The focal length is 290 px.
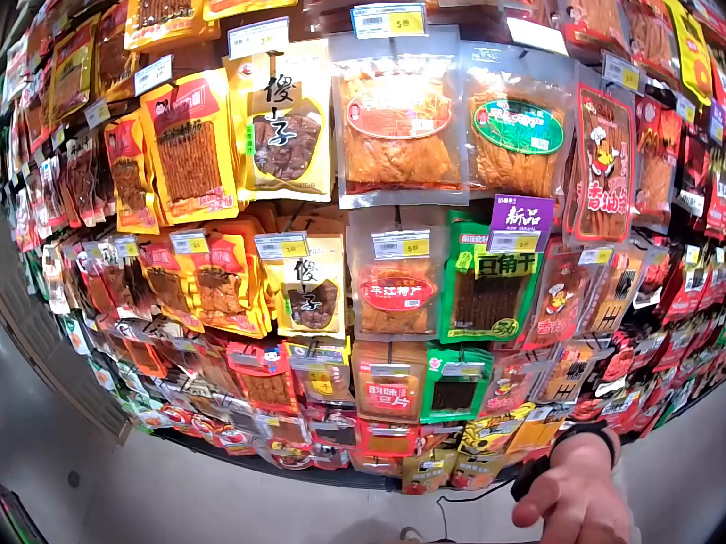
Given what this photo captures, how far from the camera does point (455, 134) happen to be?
32.9 centimetres

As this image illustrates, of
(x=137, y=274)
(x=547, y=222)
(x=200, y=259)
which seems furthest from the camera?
(x=137, y=274)

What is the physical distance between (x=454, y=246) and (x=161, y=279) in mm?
656

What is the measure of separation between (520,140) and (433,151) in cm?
12.7

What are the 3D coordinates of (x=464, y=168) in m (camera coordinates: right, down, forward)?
(0.133, -0.135, 0.346)

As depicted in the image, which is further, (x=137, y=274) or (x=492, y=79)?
(x=137, y=274)

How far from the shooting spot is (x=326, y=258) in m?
0.537

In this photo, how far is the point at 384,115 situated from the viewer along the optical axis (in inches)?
12.53

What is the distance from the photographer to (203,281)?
551mm

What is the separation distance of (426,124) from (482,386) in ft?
1.954

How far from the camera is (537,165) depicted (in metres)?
0.321

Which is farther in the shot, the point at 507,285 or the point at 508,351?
the point at 508,351

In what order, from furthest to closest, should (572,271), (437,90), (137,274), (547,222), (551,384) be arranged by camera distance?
(551,384)
(137,274)
(572,271)
(547,222)
(437,90)

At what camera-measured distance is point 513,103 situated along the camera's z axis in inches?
11.91

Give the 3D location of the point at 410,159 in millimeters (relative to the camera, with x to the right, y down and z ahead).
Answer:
(61, -142, 342)

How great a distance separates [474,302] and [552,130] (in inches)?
13.42

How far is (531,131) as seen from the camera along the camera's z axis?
12.11 inches

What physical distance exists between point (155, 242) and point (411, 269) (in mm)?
551

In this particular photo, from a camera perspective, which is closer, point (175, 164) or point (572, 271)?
point (175, 164)

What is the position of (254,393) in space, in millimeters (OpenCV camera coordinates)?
(-300, 340, 717)

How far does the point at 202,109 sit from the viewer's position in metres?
0.352

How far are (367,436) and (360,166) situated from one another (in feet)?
2.818

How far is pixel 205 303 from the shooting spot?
0.568 m
